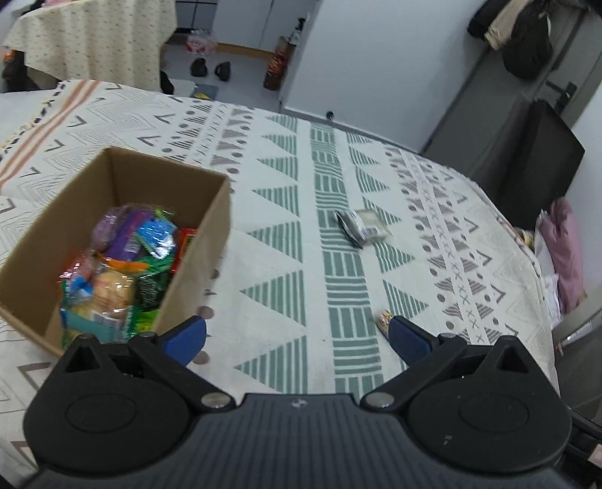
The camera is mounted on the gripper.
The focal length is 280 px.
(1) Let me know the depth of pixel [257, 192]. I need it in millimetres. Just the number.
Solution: 401
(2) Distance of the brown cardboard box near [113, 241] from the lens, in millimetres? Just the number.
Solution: 239
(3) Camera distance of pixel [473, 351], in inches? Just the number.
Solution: 3.1
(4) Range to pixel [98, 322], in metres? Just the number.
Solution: 0.161
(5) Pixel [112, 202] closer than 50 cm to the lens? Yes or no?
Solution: yes
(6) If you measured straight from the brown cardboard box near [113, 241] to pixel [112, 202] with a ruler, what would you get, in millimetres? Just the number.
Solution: 72
